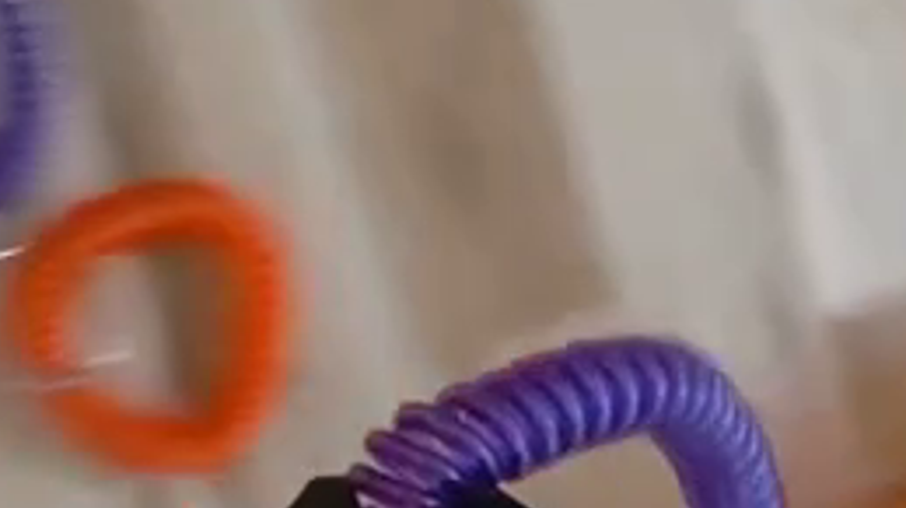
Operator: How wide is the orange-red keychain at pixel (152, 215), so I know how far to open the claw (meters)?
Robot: About 0.051 meters, judging by the image.
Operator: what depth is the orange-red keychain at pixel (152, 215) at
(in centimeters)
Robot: Roughly 19.9 centimeters.
